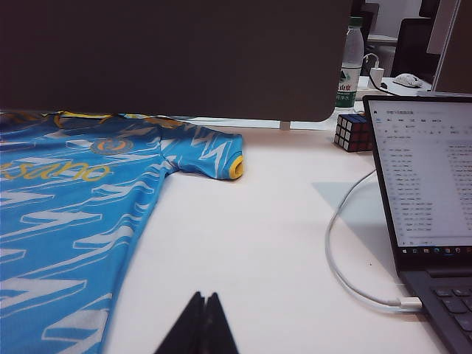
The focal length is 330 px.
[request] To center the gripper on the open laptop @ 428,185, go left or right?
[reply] right
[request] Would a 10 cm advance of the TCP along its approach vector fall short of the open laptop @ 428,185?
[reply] yes
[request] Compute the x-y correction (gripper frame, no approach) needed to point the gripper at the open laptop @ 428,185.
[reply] 20.5 cm to the right and 11.6 cm down
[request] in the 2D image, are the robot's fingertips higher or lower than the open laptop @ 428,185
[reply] lower
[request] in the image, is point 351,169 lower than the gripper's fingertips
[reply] no
